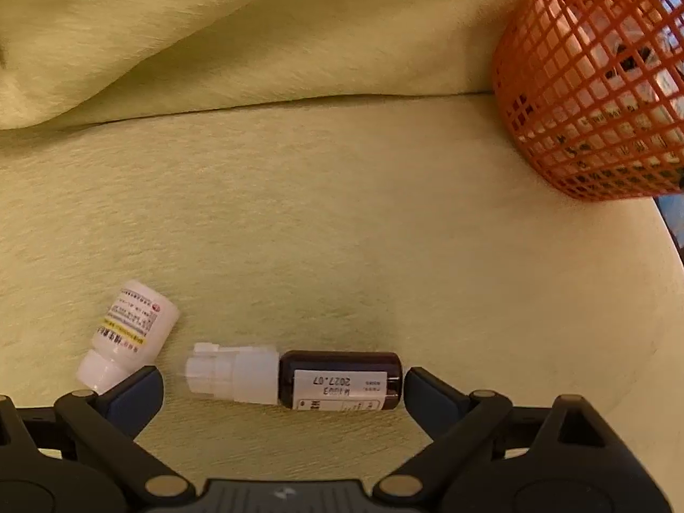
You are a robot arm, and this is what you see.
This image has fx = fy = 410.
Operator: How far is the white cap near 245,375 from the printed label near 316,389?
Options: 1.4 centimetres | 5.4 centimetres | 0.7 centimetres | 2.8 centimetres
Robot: 2.8 centimetres
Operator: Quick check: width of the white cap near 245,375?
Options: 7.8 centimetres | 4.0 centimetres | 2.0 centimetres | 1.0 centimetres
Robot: 2.0 centimetres
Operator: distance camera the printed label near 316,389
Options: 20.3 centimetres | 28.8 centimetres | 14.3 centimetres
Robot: 14.3 centimetres
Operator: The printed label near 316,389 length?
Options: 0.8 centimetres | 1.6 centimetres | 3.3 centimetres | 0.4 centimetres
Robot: 3.3 centimetres
